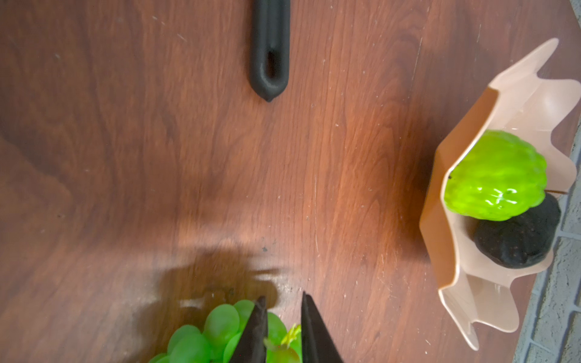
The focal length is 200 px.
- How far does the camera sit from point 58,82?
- 8.9 cm, roughly.
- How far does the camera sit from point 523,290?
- 46.2 cm, roughly.
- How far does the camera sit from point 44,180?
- 9.2 cm, roughly.
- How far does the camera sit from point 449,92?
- 22.2 cm, roughly.
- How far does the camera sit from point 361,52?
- 16.1 cm, roughly.
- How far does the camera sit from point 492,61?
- 25.3 cm, roughly.
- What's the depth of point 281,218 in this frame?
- Roughly 15.0 cm.
